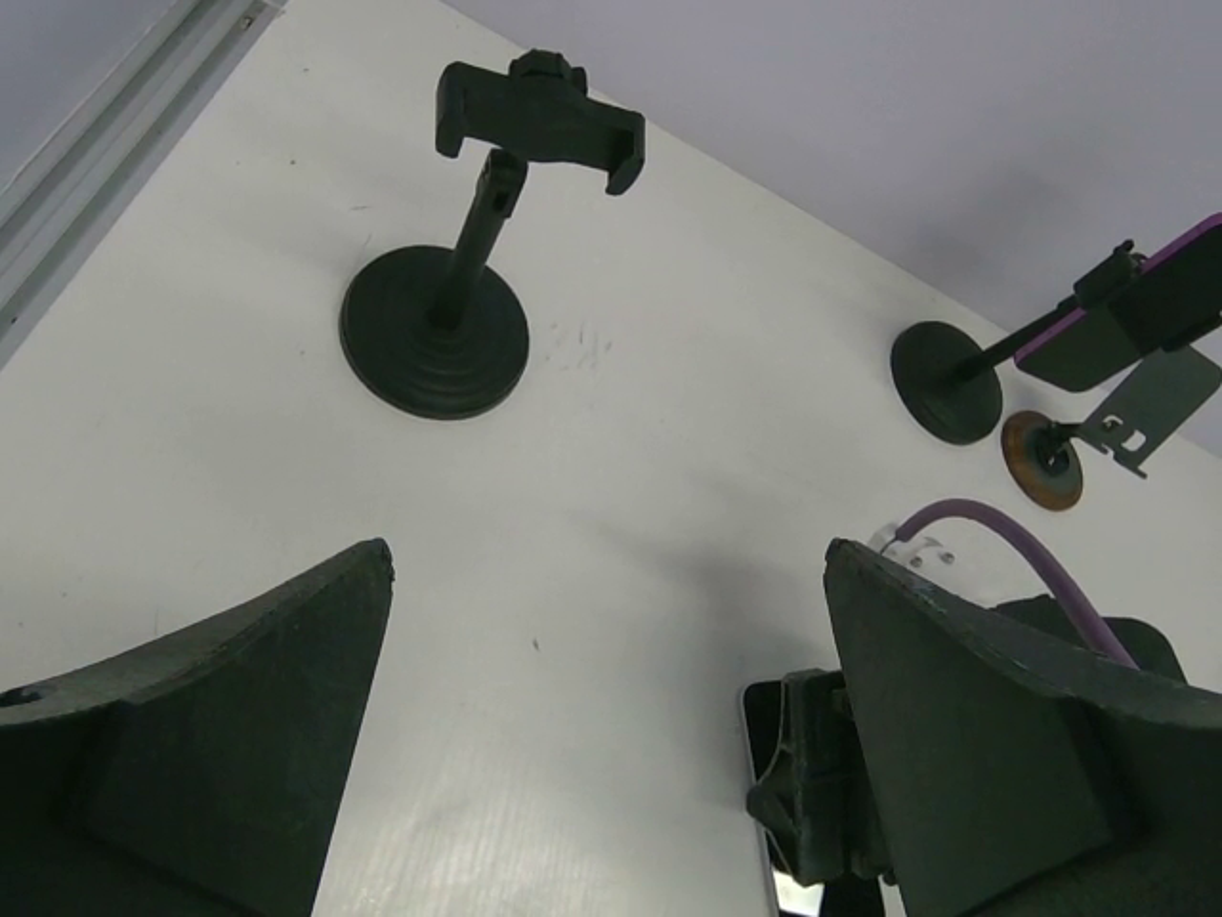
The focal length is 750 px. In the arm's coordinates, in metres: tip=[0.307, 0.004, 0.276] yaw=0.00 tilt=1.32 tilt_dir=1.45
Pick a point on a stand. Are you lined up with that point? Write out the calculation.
Stand: at (459, 287)
Spot straight below the gripper: (393, 702)
Offset right in the picture ≈ 0.001 m
Offset up in the picture ≈ 0.207 m
Picture right, in the arm's axes = (cos(yaw), sin(yaw)) = (cos(0.00), sin(0.00)) = (1.000, 0.000)
Picture up, in the arm's axes = (-sin(yaw), cos(yaw)) = (0.000, 1.000)
Move = offset right · picture right + offset up · picture up = 0.001 · (1.000, 0.000) + 0.207 · (0.000, 1.000) = (0.001, 0.207) m
New position = tip + move = (0.307, 0.004) + (0.001, 0.207) = (0.308, 0.211) m
Length of the move = √(0.001² + 0.207²) = 0.207 m
Lined up (within 0.02 m)? 0.207 ≥ 0.02, so no
